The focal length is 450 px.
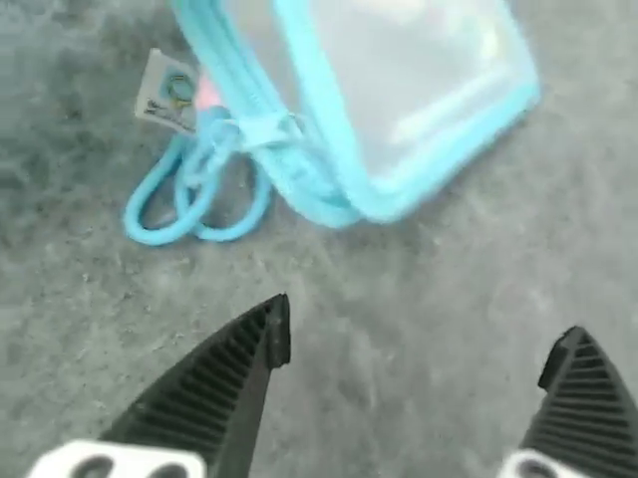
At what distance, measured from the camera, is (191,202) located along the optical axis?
7.57 inches

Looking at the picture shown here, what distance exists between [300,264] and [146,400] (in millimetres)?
125

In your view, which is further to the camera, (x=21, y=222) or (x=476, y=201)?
(x=476, y=201)

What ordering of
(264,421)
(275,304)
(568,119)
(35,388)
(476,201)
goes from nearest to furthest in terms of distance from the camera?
(275,304) → (35,388) → (264,421) → (476,201) → (568,119)

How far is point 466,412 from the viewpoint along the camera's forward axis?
0.224m

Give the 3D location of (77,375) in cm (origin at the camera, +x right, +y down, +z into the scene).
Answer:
(-9.4, 5.1, 16.9)

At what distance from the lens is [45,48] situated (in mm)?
185

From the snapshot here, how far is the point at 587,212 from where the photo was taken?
0.277m

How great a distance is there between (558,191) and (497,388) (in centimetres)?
12.4

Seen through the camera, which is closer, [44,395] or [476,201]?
[44,395]

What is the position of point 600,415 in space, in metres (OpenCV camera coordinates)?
(0.051, 0.033, 0.085)

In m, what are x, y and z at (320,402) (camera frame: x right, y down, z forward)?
(-0.004, 0.072, 0.200)

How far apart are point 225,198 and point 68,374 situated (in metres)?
0.091

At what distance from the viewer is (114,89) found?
0.627 ft

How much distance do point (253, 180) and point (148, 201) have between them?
0.046 metres

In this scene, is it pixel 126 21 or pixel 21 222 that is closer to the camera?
pixel 21 222

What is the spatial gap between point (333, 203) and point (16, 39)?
6.00 inches

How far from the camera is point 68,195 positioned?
7.02 inches

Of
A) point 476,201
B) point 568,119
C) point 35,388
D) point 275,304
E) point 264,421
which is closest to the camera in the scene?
point 275,304

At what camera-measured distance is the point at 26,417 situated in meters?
0.162

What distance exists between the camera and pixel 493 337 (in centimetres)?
23.8

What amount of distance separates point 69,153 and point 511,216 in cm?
22.2

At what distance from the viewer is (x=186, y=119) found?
0.652 feet
